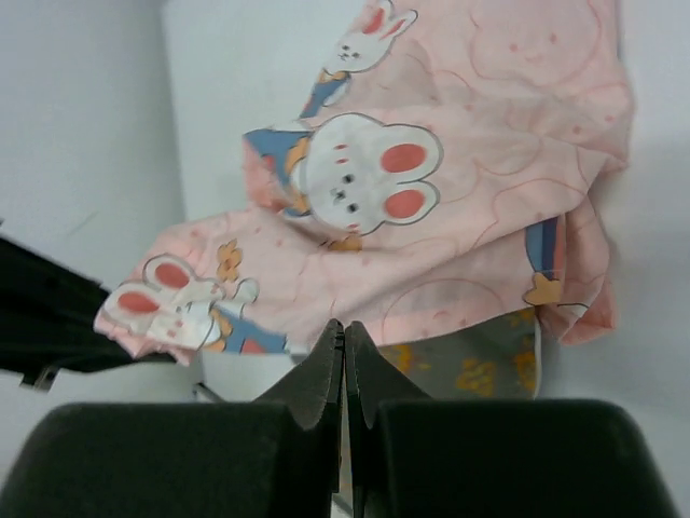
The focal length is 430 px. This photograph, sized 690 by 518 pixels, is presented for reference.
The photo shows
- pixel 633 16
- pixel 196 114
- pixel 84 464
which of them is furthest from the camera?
pixel 196 114

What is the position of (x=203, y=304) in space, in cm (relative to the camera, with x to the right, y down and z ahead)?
(-8.9, 2.6, 25.7)

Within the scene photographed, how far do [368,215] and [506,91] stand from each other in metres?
0.111

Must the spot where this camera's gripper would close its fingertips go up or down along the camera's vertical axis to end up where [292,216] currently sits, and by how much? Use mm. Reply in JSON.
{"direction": "up", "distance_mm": 51}

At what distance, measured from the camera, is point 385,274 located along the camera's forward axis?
219mm

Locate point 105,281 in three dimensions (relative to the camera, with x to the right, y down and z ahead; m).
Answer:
(-0.445, 0.035, 0.764)

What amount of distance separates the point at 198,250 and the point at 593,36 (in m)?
0.257

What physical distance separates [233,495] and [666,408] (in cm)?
26.7

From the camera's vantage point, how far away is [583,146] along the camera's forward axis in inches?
8.79

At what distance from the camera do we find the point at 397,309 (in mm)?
225

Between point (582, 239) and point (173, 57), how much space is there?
29.25 inches

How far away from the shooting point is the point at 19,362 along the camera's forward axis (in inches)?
10.48

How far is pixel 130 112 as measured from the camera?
0.777m

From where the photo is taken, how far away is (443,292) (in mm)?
223

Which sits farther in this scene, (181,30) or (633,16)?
(181,30)

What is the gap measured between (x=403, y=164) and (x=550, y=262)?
9.2 cm

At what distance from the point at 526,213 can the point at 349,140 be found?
10.3cm

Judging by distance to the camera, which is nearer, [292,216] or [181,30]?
[292,216]

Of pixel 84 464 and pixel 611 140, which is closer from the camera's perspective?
pixel 84 464

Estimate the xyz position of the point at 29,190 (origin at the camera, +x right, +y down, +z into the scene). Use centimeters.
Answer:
(-53.3, -11.9, 69.7)

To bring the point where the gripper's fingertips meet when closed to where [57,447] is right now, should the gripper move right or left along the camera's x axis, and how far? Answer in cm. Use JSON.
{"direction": "left", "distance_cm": 2.0}

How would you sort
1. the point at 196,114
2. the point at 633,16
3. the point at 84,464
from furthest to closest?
the point at 196,114 → the point at 633,16 → the point at 84,464

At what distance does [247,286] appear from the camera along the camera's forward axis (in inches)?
9.93

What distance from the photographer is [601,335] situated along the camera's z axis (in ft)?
0.774

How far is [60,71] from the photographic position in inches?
28.46

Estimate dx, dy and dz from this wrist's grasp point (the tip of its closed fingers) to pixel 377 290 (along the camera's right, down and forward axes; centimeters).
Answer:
(1.6, -0.8, 7.2)

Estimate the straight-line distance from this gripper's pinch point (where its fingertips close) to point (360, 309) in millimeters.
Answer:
78
